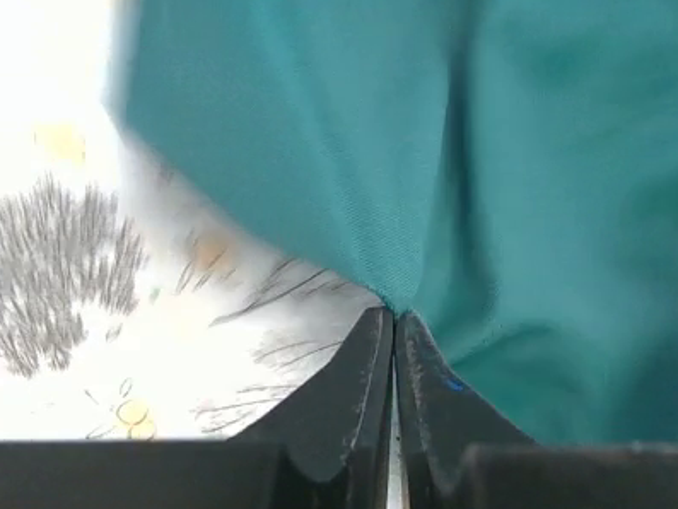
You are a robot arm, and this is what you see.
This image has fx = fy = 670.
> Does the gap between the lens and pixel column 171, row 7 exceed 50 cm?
no
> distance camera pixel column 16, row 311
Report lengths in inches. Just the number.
8.7
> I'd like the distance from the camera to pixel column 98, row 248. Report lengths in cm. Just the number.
22.4
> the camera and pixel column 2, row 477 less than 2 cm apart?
no
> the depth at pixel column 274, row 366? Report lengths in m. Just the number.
0.243
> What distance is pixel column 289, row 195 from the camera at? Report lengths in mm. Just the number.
223
